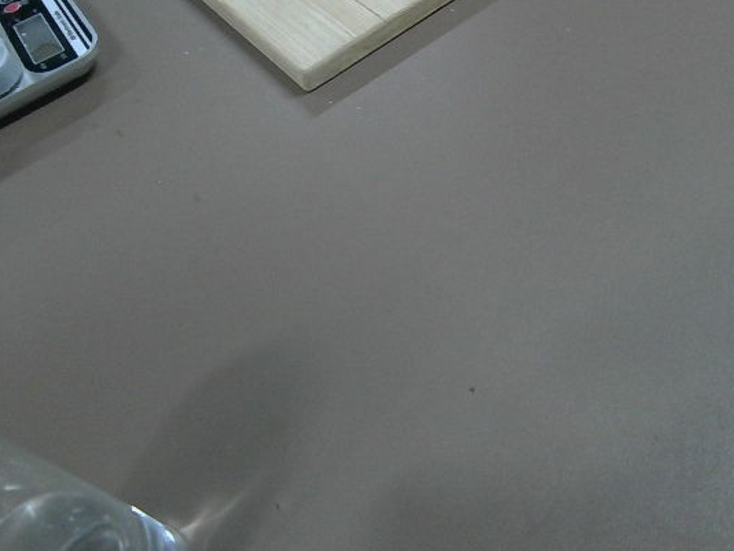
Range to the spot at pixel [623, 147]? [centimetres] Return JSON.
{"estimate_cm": 33.6}
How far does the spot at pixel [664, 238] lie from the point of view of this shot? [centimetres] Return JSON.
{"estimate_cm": 30.6}
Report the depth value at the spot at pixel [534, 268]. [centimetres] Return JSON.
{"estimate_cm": 30.7}
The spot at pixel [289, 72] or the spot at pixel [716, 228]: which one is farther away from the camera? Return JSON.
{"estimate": "spot at pixel [289, 72]"}
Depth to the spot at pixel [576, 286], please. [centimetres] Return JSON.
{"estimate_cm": 29.9}
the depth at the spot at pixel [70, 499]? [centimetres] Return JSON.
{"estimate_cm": 18.6}
